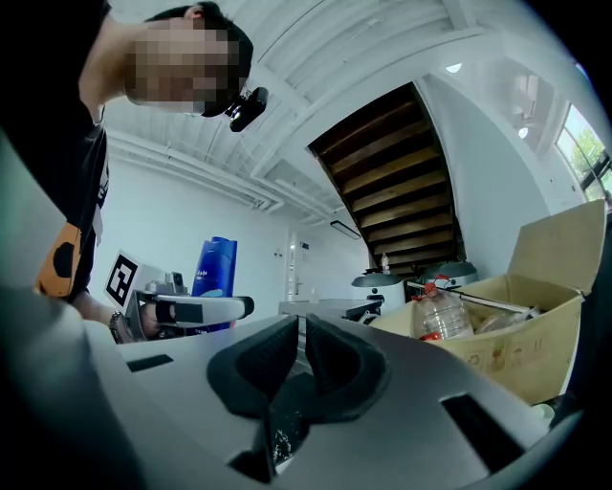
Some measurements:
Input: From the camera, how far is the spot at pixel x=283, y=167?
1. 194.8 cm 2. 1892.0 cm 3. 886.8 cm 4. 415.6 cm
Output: 1.
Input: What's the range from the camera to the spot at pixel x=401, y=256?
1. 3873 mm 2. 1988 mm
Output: 2.
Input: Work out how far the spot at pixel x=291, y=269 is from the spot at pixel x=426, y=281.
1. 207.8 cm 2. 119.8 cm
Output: 1.
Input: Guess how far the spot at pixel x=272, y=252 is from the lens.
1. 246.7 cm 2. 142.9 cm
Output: 1.
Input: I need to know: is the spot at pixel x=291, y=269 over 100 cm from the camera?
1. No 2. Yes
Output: 2.
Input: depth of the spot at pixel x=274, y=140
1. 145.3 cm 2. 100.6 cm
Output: 1.
